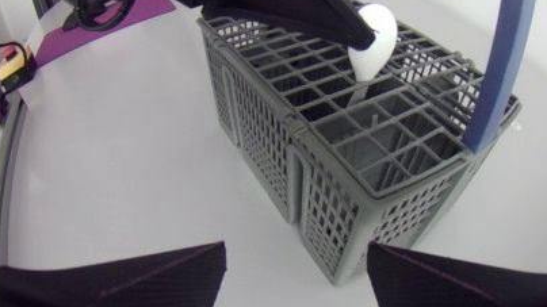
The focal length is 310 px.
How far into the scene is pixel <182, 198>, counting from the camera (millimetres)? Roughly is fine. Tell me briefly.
The range from the camera to pixel <182, 198> is 263 millimeters.
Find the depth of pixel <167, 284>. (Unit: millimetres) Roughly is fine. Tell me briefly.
Seen from the camera, pixel <167, 284> lies at a depth of 71 millimeters.
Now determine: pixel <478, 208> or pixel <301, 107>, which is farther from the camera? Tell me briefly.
Between pixel <478, 208> and pixel <301, 107>, the one lying at greater depth is pixel <478, 208>.
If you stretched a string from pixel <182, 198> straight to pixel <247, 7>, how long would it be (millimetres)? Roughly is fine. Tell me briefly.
In the real scene, pixel <182, 198> and pixel <247, 7> are separated by 189 millimeters, point to point.
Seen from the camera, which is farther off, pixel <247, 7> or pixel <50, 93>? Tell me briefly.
Of pixel <247, 7> and pixel <50, 93>, the one with the larger depth is pixel <50, 93>.
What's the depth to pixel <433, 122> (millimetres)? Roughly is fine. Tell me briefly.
Pixel <433, 122> has a depth from the camera of 139 millimeters.
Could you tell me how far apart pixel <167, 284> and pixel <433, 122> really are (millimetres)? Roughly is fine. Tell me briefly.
In the real scene, pixel <167, 284> and pixel <433, 122> are separated by 137 millimeters, point to point.
